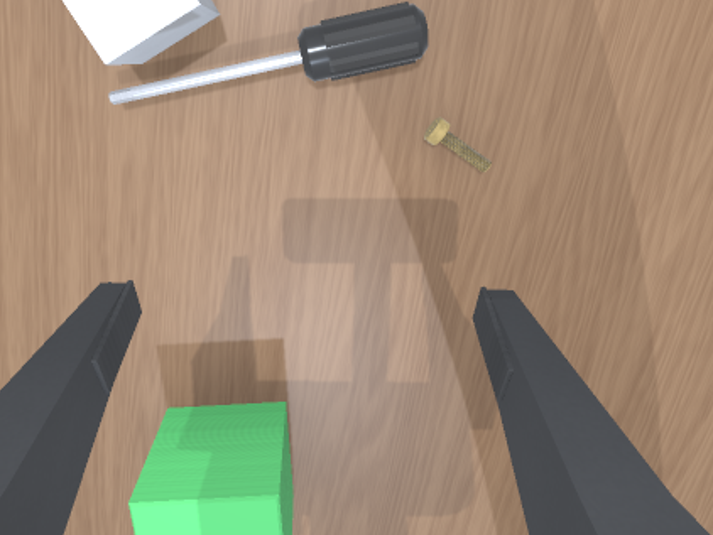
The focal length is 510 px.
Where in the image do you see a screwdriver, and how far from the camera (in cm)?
(323, 51), 18.3 cm

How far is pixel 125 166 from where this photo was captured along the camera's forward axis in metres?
0.214

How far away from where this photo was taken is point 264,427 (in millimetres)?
249

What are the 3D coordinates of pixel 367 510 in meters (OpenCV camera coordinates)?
(0.005, 0.134, 0.301)

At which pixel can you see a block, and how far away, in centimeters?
(217, 510), 21.3 centimeters

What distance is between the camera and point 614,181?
23.7 centimetres

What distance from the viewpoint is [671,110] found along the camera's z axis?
0.227 meters

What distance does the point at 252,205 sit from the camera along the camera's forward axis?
0.743 feet

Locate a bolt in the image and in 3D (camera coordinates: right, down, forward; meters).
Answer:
(455, 144), at (0.042, -0.053, 0.216)

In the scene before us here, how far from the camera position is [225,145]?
8.46 inches

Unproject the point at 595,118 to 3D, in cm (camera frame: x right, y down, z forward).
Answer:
(10.4, -6.6, 22.5)

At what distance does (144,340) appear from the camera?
0.814 feet

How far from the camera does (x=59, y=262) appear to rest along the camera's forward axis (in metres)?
0.229
